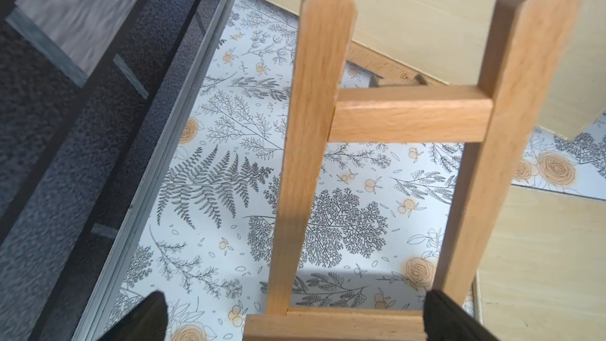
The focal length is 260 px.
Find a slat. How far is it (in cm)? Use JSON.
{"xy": [427, 113], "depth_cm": 10.4}
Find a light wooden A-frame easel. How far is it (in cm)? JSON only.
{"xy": [484, 115], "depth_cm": 10.3}
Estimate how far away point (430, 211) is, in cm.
29.8
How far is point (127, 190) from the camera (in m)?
0.36
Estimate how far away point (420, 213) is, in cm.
29.8
